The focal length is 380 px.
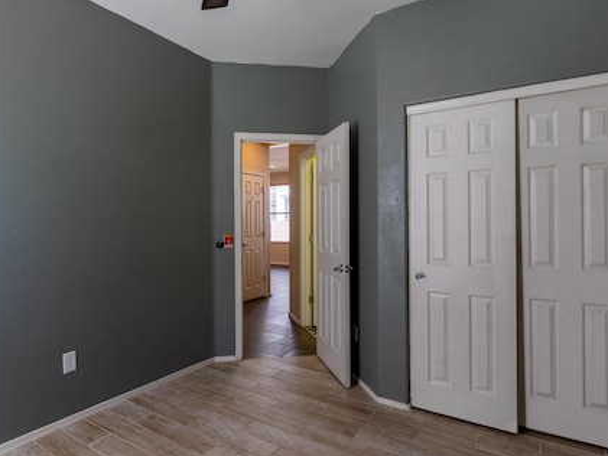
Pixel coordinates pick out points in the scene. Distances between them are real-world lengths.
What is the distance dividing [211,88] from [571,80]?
253 cm

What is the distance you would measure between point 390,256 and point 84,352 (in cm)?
212

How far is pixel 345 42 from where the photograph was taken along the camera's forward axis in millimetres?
3127

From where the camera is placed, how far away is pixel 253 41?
3.03 meters

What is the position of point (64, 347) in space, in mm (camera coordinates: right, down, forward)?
(-1492, 741, 2166)

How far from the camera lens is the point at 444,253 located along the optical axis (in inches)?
99.8

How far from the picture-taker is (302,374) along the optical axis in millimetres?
3128

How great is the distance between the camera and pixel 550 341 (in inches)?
91.3

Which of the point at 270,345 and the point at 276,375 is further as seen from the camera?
the point at 270,345

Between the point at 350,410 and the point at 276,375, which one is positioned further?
the point at 276,375

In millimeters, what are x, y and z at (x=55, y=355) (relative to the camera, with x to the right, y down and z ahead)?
(-1518, 780, 2120)

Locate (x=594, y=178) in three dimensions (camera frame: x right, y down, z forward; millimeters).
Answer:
(1506, -255, 2217)

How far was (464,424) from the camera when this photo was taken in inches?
95.3

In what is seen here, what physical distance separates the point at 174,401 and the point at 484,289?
216 cm

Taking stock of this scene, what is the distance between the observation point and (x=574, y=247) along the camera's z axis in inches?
89.0

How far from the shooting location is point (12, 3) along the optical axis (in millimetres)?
1979

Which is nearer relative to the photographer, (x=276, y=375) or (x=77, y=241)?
(x=77, y=241)

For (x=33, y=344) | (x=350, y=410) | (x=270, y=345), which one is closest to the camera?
(x=33, y=344)

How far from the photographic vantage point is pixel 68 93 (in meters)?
2.24

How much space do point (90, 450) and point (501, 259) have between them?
2.58 m

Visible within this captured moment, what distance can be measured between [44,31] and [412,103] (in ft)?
7.57

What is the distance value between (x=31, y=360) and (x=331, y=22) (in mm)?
2952

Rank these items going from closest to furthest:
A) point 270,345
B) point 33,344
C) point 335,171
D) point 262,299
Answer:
point 33,344
point 335,171
point 270,345
point 262,299
